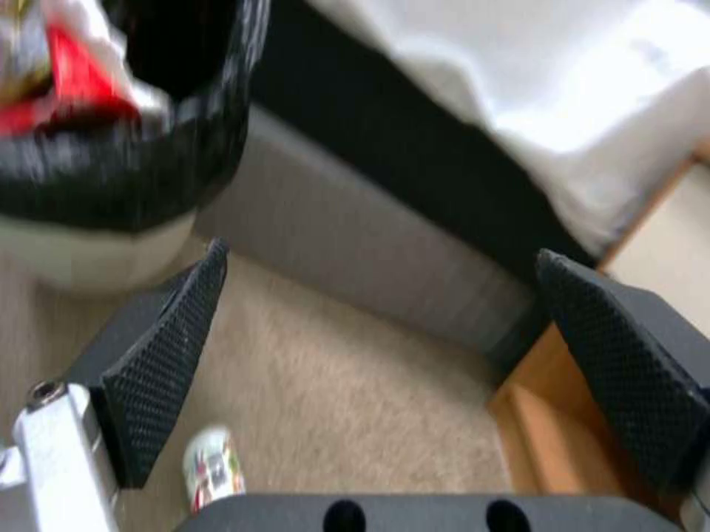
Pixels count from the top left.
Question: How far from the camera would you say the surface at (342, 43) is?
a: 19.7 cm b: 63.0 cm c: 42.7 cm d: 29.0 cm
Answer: c

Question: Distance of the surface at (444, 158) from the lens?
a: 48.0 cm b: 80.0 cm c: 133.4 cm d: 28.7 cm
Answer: a

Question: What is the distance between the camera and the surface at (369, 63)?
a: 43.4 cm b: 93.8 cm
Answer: a

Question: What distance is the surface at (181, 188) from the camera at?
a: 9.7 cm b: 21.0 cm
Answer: b

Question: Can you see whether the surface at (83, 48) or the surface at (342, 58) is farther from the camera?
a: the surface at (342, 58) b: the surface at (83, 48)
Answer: a

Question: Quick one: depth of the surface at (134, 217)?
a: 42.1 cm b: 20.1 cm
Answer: b

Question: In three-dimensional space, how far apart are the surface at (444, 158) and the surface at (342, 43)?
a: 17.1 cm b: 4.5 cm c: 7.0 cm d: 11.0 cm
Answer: a

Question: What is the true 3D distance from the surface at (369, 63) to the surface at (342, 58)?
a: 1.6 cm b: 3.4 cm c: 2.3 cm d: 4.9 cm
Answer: b

